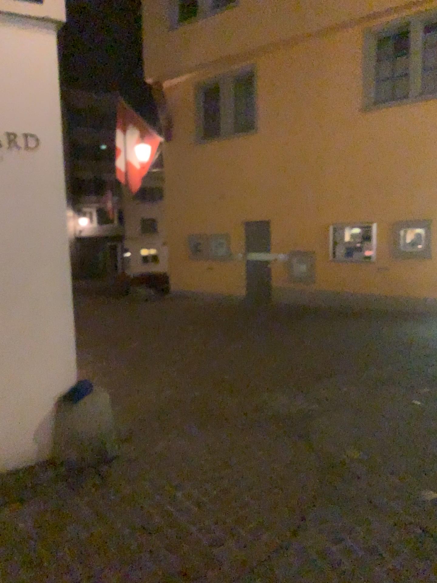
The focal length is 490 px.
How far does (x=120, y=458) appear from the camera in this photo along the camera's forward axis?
346cm

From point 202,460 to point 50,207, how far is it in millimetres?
2072

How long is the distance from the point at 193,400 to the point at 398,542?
92.6 inches

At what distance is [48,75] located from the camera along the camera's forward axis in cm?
330

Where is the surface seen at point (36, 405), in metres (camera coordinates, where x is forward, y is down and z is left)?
(3.48, 0.85, 1.29)

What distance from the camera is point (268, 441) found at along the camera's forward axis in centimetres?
378

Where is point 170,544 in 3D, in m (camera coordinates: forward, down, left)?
(2.56, 1.35, 0.24)

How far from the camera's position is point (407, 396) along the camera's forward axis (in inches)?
181

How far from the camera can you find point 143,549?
2520 millimetres

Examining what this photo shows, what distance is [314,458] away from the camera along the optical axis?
353 centimetres

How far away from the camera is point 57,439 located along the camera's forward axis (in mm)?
3529

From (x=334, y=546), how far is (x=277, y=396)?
220 centimetres

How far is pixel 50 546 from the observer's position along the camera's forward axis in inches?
100

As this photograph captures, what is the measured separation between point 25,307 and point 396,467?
2772mm

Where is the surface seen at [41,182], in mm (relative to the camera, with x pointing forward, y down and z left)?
(3359, -706, 1212)

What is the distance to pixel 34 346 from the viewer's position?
11.3ft

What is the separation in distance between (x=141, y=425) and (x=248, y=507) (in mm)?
1377
